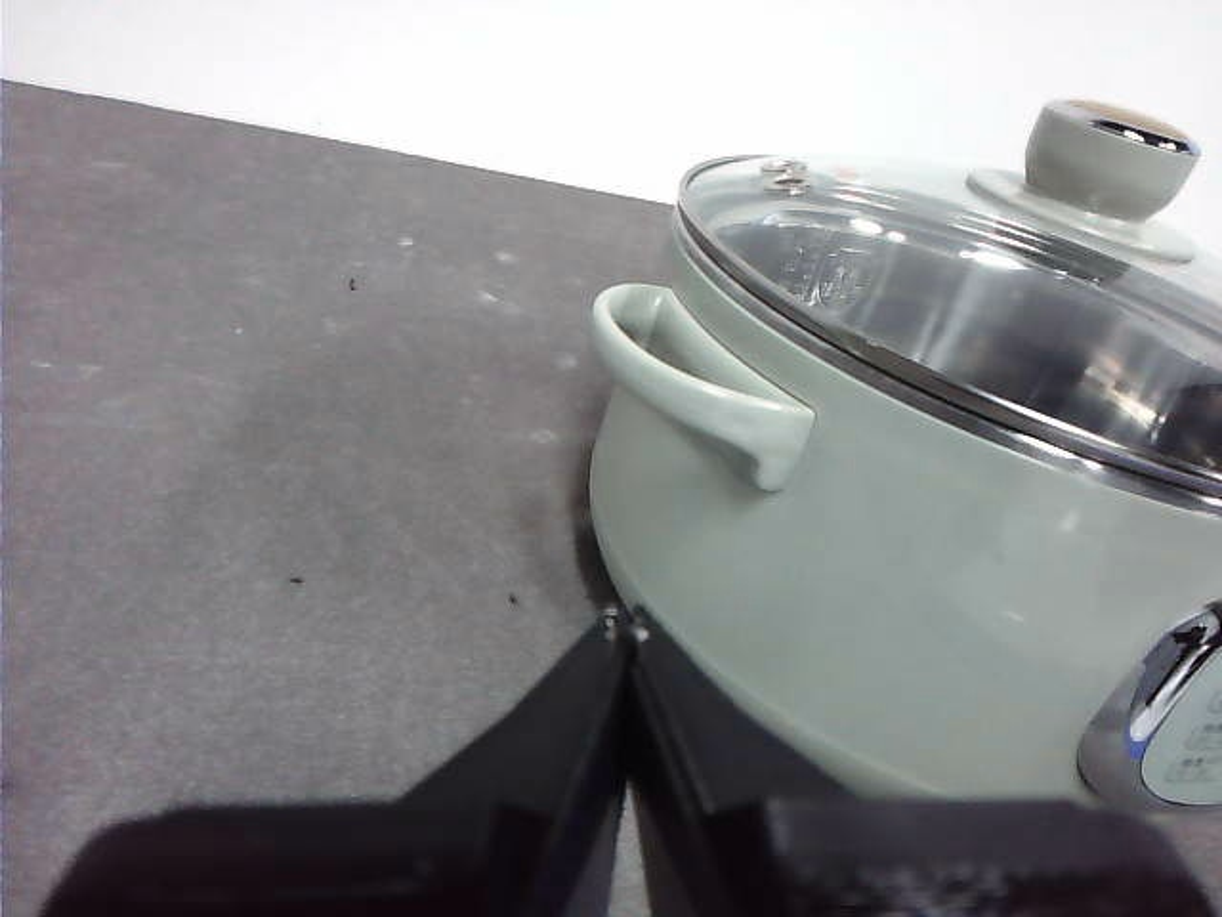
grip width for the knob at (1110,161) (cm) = 3.1
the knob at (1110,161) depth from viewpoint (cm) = 24.9
